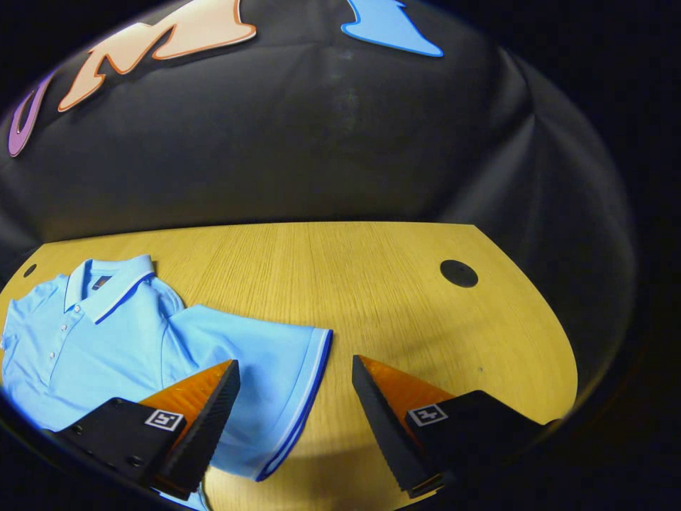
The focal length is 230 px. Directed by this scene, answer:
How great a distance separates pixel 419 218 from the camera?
430mm

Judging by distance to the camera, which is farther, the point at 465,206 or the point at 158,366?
the point at 465,206

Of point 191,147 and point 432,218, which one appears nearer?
point 191,147

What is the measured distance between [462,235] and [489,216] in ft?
0.616

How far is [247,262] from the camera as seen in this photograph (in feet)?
0.834

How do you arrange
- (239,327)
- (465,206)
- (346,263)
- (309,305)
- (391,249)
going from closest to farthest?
(239,327) < (309,305) < (346,263) < (391,249) < (465,206)

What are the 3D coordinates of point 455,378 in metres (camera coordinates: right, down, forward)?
(0.110, 0.119, 0.154)

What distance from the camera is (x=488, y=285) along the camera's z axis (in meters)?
0.268

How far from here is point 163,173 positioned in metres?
0.237

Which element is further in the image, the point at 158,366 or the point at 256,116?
the point at 256,116

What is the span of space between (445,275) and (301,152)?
269 millimetres

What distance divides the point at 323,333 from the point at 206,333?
0.330 ft

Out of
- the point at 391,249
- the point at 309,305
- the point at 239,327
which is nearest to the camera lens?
the point at 239,327

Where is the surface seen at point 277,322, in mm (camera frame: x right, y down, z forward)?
(-53, 66, 181)

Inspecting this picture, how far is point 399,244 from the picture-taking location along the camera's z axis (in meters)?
0.325

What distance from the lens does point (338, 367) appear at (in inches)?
6.21

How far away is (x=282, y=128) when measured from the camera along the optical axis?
0.829 ft

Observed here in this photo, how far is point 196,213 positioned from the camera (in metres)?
0.304

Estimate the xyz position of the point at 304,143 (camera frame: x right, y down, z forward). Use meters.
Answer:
(-0.042, -0.177, 0.275)

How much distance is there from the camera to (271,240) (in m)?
0.298

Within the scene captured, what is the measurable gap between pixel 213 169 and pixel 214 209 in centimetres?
7.7

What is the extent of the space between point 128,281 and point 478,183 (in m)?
0.639

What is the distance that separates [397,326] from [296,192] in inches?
9.95
